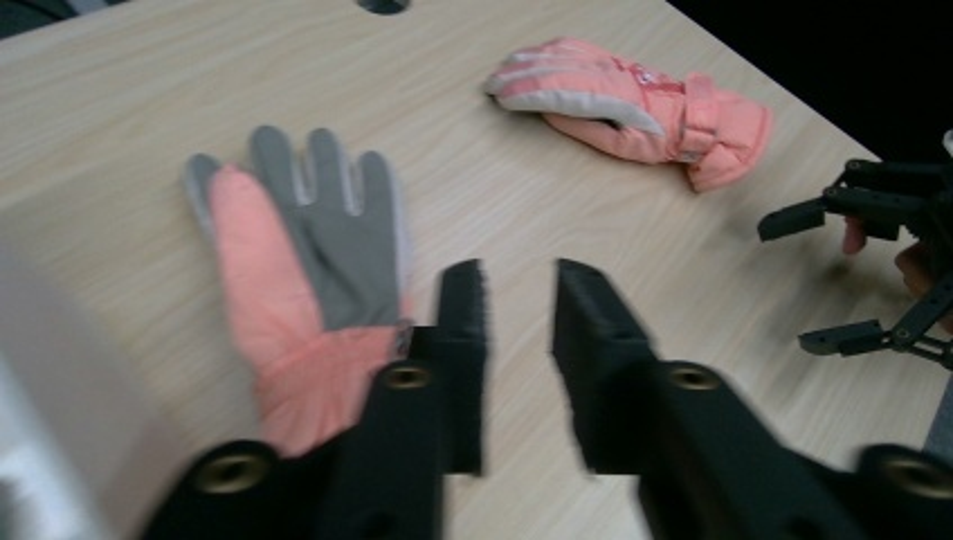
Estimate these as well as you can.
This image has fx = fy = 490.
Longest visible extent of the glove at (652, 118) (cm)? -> 20.0
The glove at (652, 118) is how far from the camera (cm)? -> 34.6
